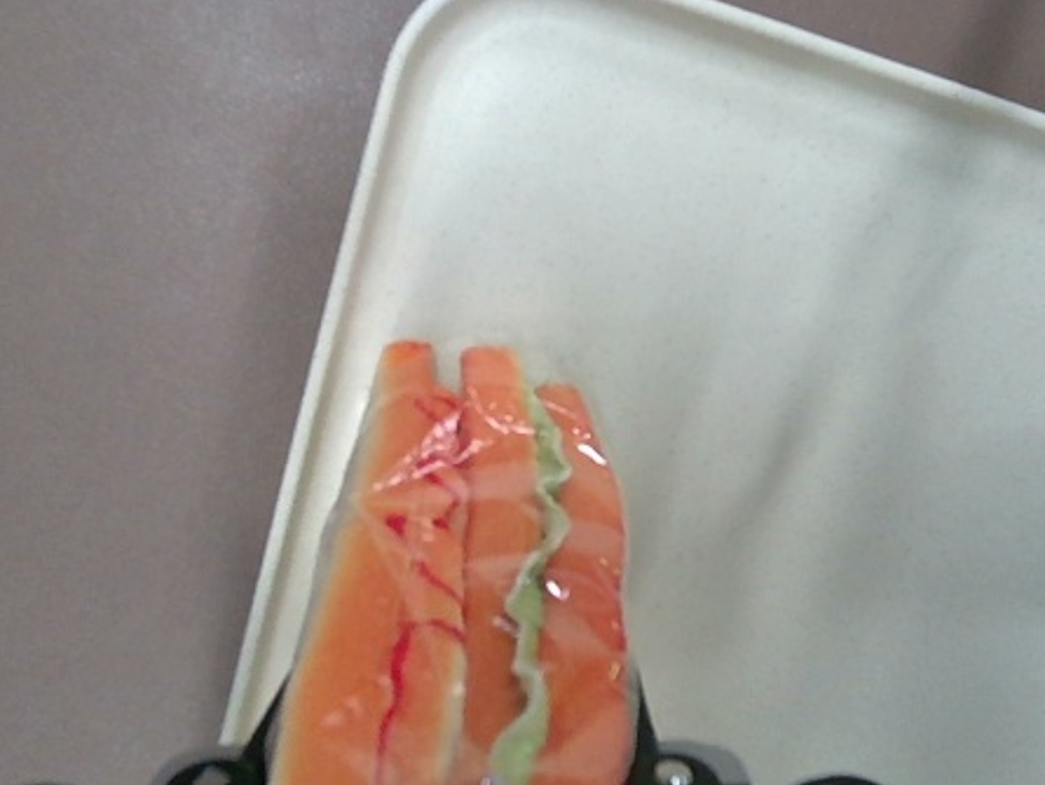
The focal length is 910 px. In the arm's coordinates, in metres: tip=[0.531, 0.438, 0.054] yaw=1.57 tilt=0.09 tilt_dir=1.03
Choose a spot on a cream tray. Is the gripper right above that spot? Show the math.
Cream tray: pixel (847, 380)
Going straight down, the gripper lands at: (471, 690)
Offset right in the picture ≈ 0.091 m
Offset up in the picture ≈ 0.040 m
Picture right, in the arm's axes = (cos(yaw), sin(yaw)) = (cos(1.57), sin(1.57)) = (0.001, 1.000)
Picture up, in the arm's axes = (-sin(yaw), cos(yaw)) = (-1.000, 0.001)
Move = offset right × picture right + offset up × picture up = 0.091 × (0.001, 1.000) + 0.040 × (-1.000, 0.001) = (-0.040, 0.091) m
New position = tip + move = (0.531, 0.438) + (-0.040, 0.091) = (0.491, 0.529) m
Distance to move = √((-0.040)² + 0.091²) = 0.099 m
Lined up (within 0.02 m)? 0.099 ≥ 0.02, so no
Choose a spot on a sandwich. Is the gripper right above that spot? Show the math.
Sandwich: pixel (467, 640)
Going straight down, the gripper lands at: (471, 690)
Offset right in the picture ≈ 0.000 m
Offset up in the picture ≈ 0.021 m
Picture right, in the arm's axes = (cos(yaw), sin(yaw)) = (cos(1.57), sin(1.57)) = (0.001, 1.000)
Picture up, in the arm's axes = (-sin(yaw), cos(yaw)) = (-1.000, 0.001)
Move = offset right × picture right + offset up × picture up = 0.000 × (0.001, 1.000) + 0.021 × (-1.000, 0.001) = (-0.021, 0.000) m
New position = tip + move = (0.531, 0.438) + (-0.021, 0.000) = (0.510, 0.438) m
Distance to move = √((-0.021)² + 0.000²) = 0.021 m
Lined up (within 0.02 m)? 0.021 ≥ 0.02, so no
